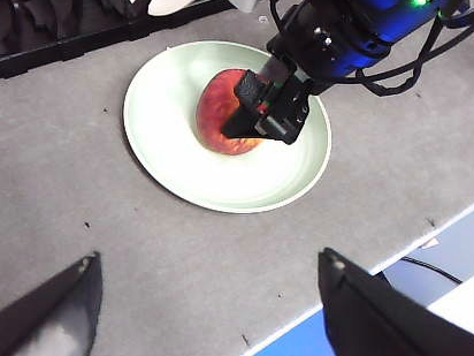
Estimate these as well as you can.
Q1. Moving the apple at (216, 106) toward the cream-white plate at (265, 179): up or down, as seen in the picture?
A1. down

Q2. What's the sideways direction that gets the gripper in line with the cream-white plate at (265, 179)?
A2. right

